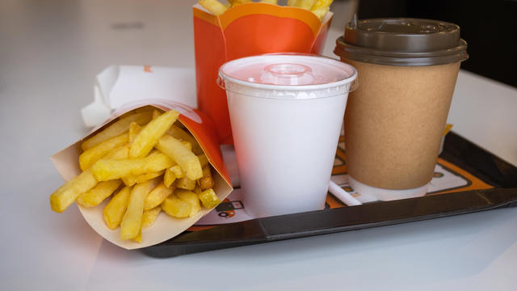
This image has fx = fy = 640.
**Give the depth of the kraft paper coffee cup seen at column 397, row 101 relative to the camera. Use a full sentence.**
The estimated depth of the kraft paper coffee cup seen at column 397, row 101 from the camera is 43.9 centimeters.

**Pixel column 472, row 221 — depth? Use a full sentence.**
The distance from the camera to pixel column 472, row 221 comes out to 43.1 centimeters.

**Straight-line distance, the brown plastic lid seen at column 401, row 41 to the fast food carton seen at column 163, row 219? Use a full sentence.**
A straight line from the brown plastic lid seen at column 401, row 41 to the fast food carton seen at column 163, row 219 would be 19.2 centimeters long.

**At what distance from the camera does the white plastic cup seen at column 285, row 127 appear? Use a full sentence.**
By my estimate, the white plastic cup seen at column 285, row 127 is 40.0 centimeters from the camera.

**I'd like the distance from the camera to the brown plastic lid. Use a full sentence.**
In camera coordinates, the brown plastic lid has a depth of 41.9 centimeters.

**Which lies at a shorter distance from the camera: the fast food carton seen at column 163, row 219 or pixel column 394, row 193? Use a full sentence.**
Of the fast food carton seen at column 163, row 219 and pixel column 394, row 193, nearest the camera position is the fast food carton seen at column 163, row 219.

**What's the depth to pixel column 54, row 237? Use a full sentence.**
The camera sees pixel column 54, row 237 at a depth of 40.5 centimeters.

**How far from the camera would you say pixel column 169, row 229 is? Use a full sentence.**
In camera coordinates, pixel column 169, row 229 has a depth of 38.8 centimeters.

